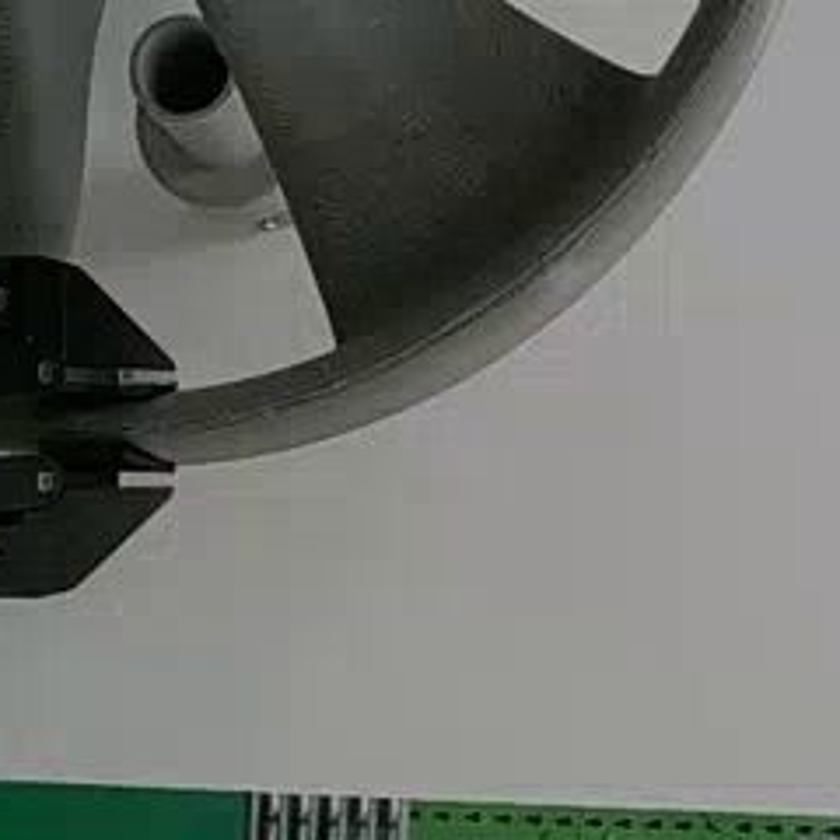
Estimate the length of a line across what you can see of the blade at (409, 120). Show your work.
Actual size ≈ 6.8 cm
Edge pixels: (282, 174), (583, 49)
Apparent size = √((583 - 282)² + (174 - 49)²) = 326 px
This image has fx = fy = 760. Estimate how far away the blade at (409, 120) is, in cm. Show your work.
Distance = focal length · actual size / apparent size = 760 · 6.8 / 326 = 15.9 cm
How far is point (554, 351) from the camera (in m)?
0.369
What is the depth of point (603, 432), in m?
0.368
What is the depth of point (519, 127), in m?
0.156
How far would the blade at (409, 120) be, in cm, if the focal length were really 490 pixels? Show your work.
Distance = focal length · actual size / apparent size = 490 · 6.8 / 326 = 10.2 cm
